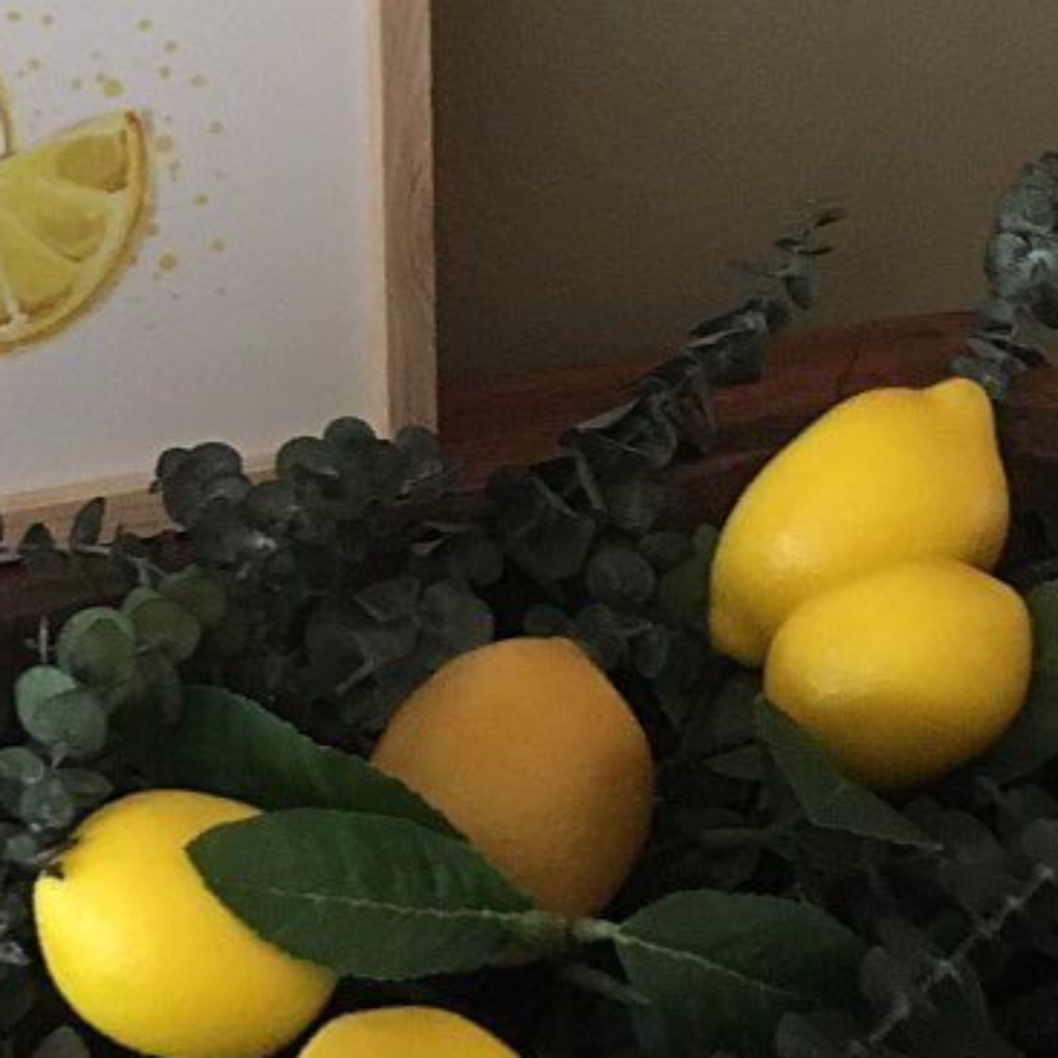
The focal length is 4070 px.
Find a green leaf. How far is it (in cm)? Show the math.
Location: (362, 891)
Opposite edges: (192, 854), (544, 923)
Apparent size = √((544 - 192)² + (923 - 854)²) = 359 px
Real size ≈ 7.3 cm
Distance from the camera = focal length × real size / apparent size = 4070 × 7.3 / 359 = 82.8 cm
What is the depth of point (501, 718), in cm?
89.7
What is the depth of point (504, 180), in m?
1.245
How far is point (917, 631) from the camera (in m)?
0.899
